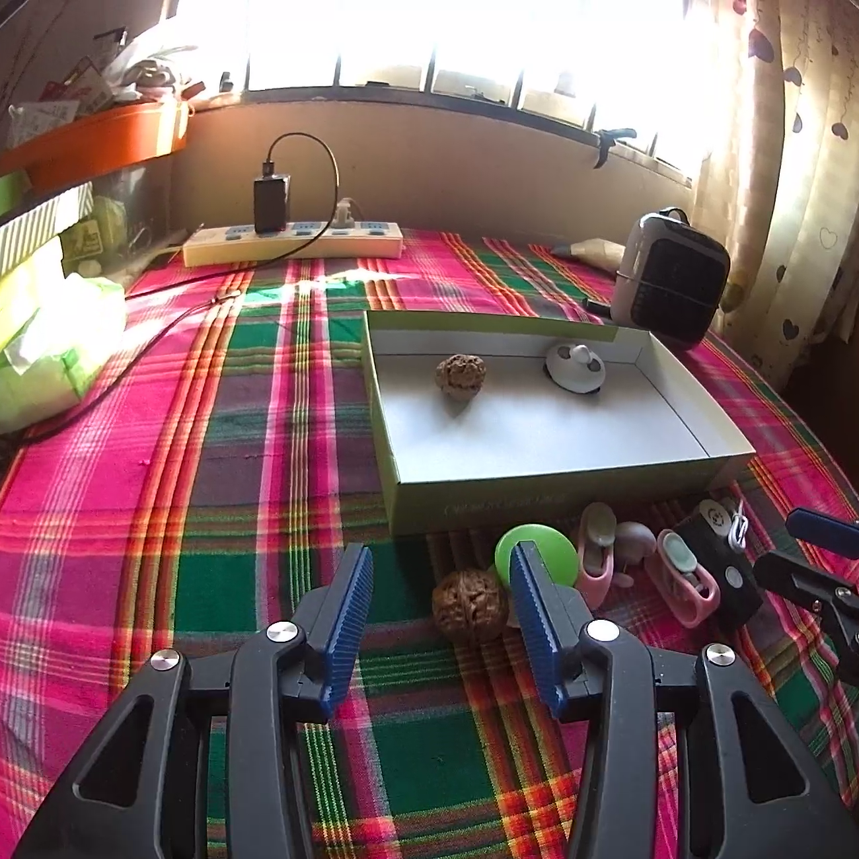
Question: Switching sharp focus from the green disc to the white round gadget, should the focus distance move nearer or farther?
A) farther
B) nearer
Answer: A)

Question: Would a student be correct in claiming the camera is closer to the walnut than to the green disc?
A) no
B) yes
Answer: A)

